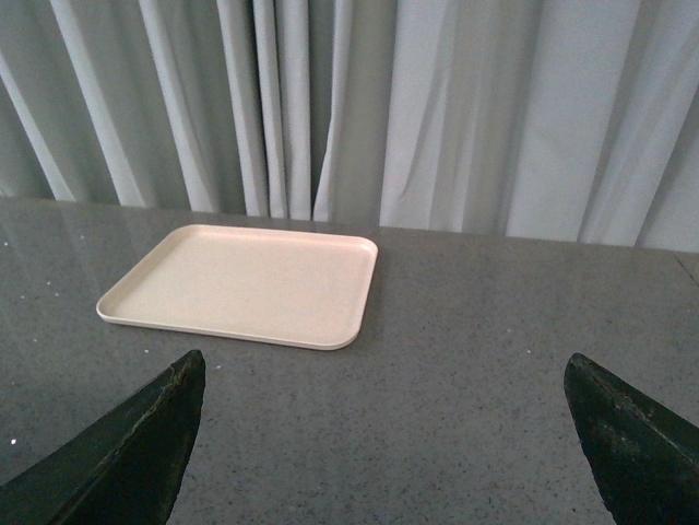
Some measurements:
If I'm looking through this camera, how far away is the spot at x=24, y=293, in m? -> approximately 0.535m
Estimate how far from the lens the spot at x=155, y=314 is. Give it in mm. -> approximately 497mm
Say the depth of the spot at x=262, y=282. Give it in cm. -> approximately 55.2cm
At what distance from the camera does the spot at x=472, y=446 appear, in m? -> approximately 0.354m
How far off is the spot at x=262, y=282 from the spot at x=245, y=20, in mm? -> approximately 338mm
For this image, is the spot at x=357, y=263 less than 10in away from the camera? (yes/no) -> no
